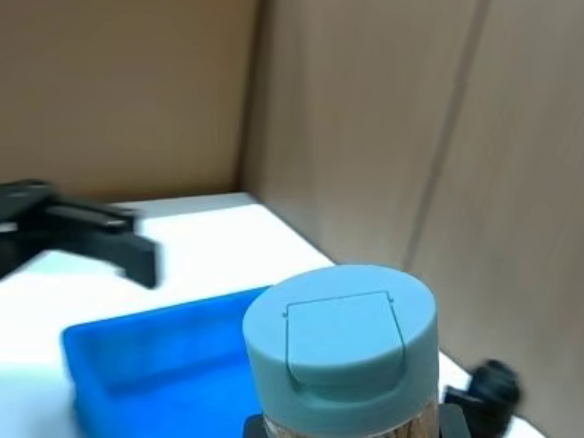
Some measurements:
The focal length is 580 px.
**What's the z-distance of the point at (x=42, y=79) from the camera?**
The depth of the point at (x=42, y=79) is 29.7 in.

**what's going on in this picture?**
a container with a pale blue-green flip-top lid is up close at the gripper, with a blue bin on a white table and wood-look panels behind it.

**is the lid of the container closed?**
yes, it's shut

**Report the depth value at the held jar near (x=345, y=398).**
In camera coordinates, the held jar near (x=345, y=398) has a depth of 4.6 in.

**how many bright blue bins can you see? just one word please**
one

